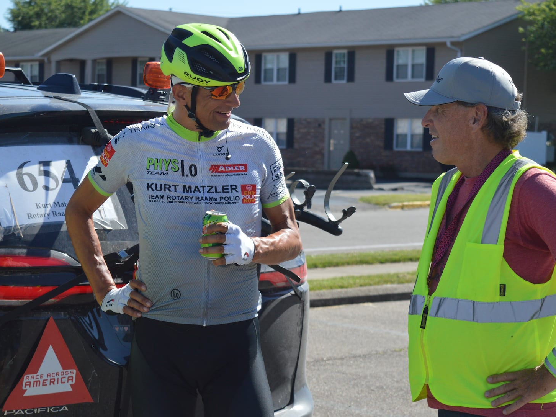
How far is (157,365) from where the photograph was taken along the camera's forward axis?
2748 millimetres

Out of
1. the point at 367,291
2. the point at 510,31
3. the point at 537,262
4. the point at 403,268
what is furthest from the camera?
the point at 510,31

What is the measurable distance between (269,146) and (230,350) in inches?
32.0

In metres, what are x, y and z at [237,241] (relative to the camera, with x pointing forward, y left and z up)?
(2.59, 0.14, -0.11)

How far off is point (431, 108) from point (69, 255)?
1.54 m

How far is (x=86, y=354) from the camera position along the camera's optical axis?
2928 mm

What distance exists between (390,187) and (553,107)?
13407 mm

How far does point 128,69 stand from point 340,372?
120 feet

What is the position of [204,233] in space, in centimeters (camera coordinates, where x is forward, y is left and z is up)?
(258, 25, -9)

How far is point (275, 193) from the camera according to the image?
2.97 meters

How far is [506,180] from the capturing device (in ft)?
8.35

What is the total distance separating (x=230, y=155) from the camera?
112 inches

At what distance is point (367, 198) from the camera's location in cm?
2173

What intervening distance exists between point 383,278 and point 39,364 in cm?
688

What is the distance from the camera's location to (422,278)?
2.76 m

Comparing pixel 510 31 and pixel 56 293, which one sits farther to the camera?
pixel 510 31

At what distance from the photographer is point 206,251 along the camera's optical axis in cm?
258

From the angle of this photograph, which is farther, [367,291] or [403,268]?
[403,268]

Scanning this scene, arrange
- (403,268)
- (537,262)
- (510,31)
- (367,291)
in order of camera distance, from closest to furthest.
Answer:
(537,262) < (367,291) < (403,268) < (510,31)

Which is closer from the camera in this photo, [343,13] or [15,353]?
[15,353]

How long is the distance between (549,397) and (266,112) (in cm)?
3557

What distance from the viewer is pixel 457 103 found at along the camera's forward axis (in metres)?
2.73

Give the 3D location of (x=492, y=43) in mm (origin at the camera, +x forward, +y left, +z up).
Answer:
(34107, -9704, 7476)
